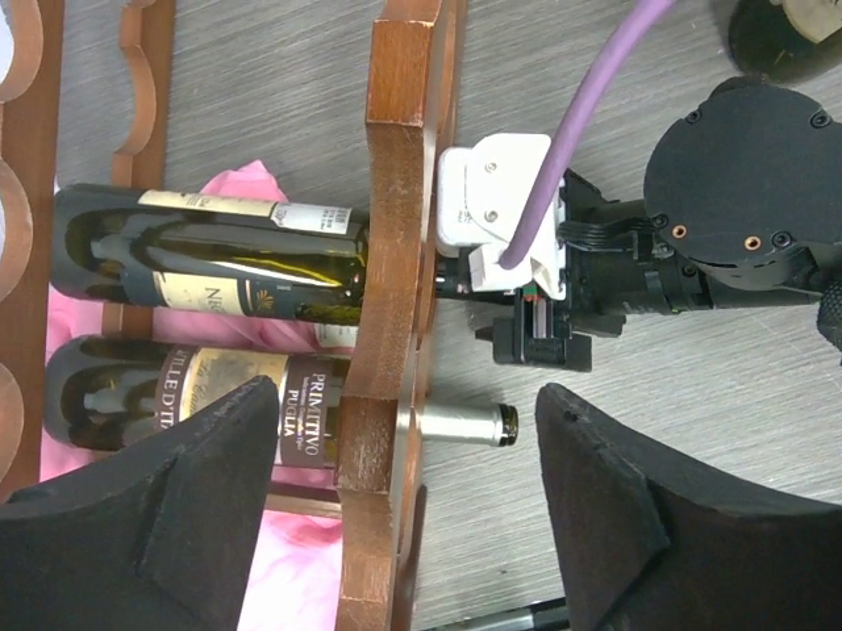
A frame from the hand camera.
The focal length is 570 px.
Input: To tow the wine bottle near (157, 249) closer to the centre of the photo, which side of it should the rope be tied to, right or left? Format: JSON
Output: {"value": "right"}
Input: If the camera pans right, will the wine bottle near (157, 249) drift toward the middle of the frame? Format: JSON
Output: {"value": "no"}
